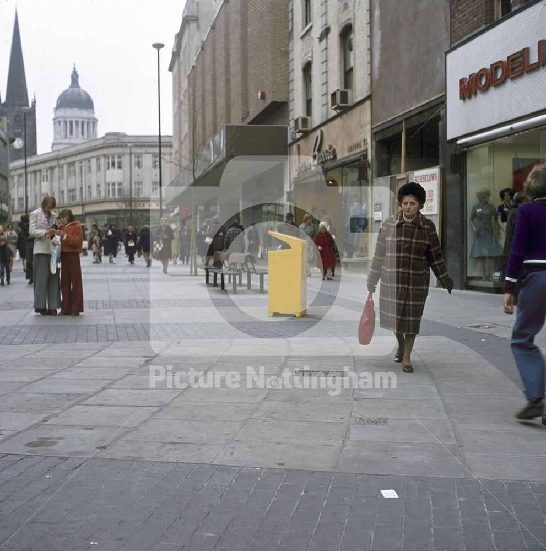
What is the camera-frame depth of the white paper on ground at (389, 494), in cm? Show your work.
Edges: (381, 494), (397, 494)
True size parallel to the image plane ≈ 7.8 cm
Size in pixels = 397 - 381 = 16 px
Focal length ≈ 750 px
Distance = focal length × true size / size in pixels = 750 × 7.8 / 16 = 365.6 cm
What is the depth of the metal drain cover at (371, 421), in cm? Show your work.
Edges: (356, 420), (386, 421)
True size parallel to the image plane ≈ 20.9 cm
Size in pixels = √((386 - 356)² + (421 - 420)²) = 30 px
Distance = focal length × true size / size in pixels = 750 × 20.9 / 30 = 522.5 cm
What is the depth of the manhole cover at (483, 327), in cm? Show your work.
Edges: (466, 326), (495, 326)
True size parallel to the image plane ≈ 38.2 cm
Size in pixels = 495 - 466 = 29 px
Distance = focal length × true size / size in pixels = 750 × 38.2 / 29 = 987.9 cm
